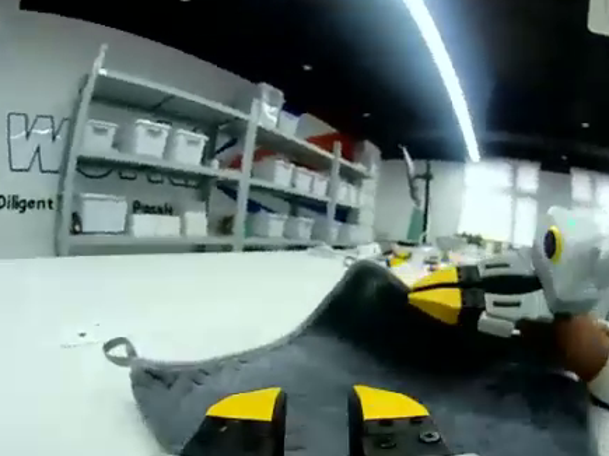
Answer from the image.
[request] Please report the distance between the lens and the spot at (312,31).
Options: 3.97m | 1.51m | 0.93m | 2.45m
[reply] 2.45m
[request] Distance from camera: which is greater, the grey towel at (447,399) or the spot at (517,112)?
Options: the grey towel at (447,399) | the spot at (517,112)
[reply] the spot at (517,112)
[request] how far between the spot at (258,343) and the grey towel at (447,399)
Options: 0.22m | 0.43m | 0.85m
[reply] 0.22m
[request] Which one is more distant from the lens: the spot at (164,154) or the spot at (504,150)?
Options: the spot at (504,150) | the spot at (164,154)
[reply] the spot at (504,150)
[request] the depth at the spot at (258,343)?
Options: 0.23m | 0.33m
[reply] 0.33m
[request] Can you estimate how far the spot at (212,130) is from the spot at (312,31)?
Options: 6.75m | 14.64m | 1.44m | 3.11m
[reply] 1.44m
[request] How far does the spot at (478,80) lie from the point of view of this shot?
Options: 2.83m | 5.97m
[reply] 2.83m
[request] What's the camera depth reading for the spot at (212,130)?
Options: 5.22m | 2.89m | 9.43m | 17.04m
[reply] 2.89m
